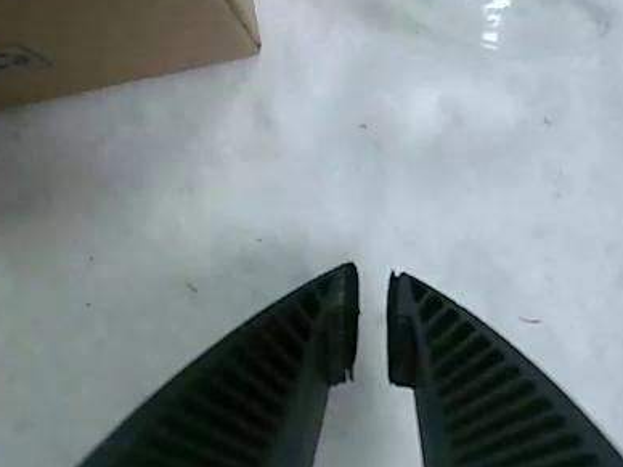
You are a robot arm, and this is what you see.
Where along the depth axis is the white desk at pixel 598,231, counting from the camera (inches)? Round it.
7
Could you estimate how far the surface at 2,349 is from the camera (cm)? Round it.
20
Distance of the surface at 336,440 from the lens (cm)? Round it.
19
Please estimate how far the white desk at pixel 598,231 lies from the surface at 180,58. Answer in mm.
114
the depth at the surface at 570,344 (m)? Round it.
0.18
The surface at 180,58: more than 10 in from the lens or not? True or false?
False
